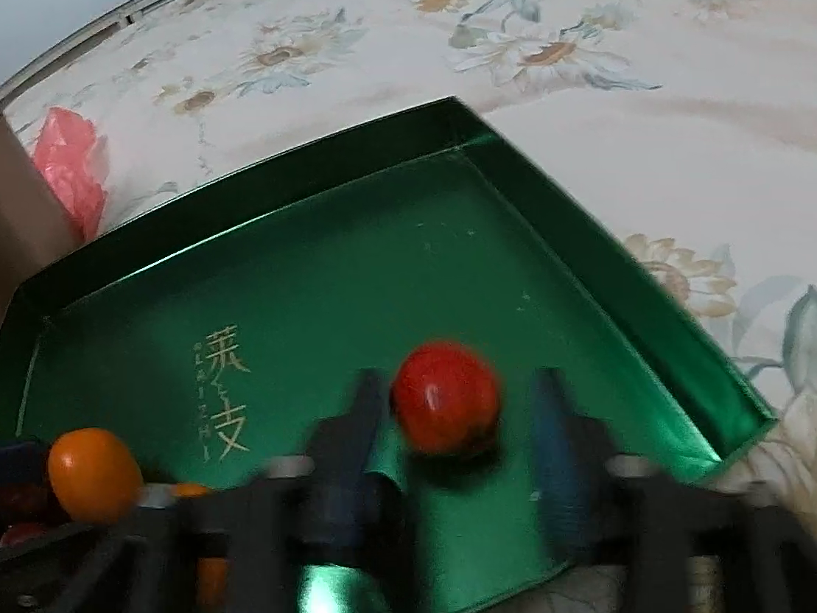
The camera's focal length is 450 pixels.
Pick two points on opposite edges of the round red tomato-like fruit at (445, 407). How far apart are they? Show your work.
Actual size ≈ 3.3 cm
Edges: (445, 340), (445, 457)
Size in pixels = 457 - 340 = 117 px
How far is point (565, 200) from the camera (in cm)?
16.6
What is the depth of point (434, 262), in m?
0.193
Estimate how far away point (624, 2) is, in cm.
35.4
